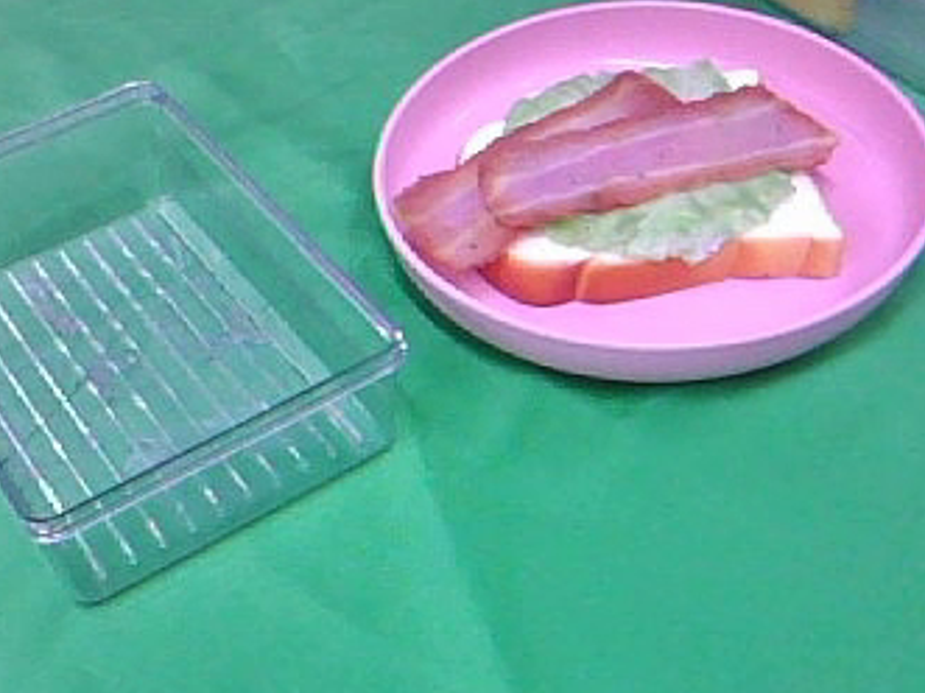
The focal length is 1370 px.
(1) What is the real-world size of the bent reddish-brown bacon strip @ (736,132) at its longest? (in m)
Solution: approx. 0.135 meters
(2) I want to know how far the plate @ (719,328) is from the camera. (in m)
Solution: approx. 0.500 meters
